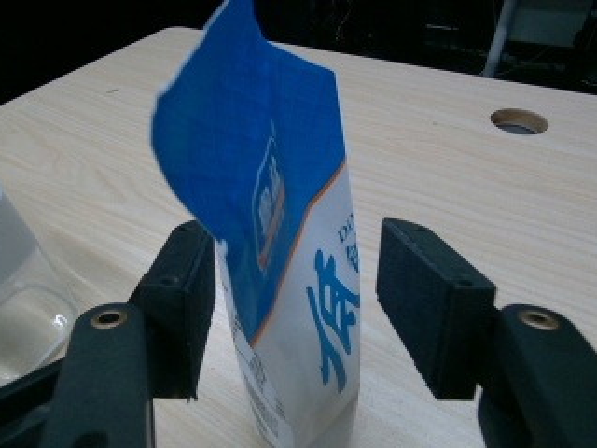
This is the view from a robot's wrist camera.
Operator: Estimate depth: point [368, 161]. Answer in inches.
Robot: 14 inches from the camera.
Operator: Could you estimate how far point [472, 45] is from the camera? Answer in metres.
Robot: Looks like 1.86 metres.
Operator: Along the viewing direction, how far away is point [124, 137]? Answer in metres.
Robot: 0.41 metres from the camera.
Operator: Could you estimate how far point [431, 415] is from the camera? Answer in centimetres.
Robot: Roughly 21 centimetres from the viewpoint.
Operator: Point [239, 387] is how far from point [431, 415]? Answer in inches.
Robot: Roughly 4 inches.
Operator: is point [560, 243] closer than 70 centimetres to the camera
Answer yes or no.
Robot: yes
